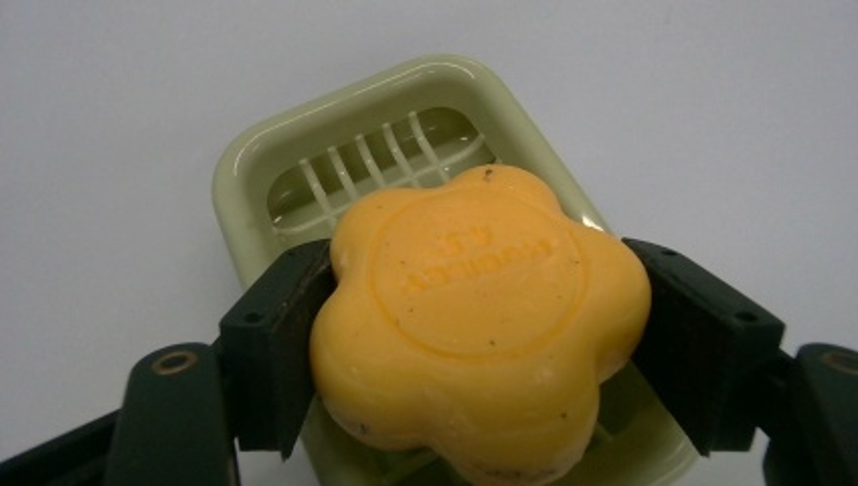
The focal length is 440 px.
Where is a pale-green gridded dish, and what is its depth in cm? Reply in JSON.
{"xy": [430, 120], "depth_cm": 13.5}
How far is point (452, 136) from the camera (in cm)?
13.6
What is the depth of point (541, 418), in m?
0.060
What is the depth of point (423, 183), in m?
0.130
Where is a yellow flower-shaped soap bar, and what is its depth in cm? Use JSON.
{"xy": [480, 320], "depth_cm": 6.6}
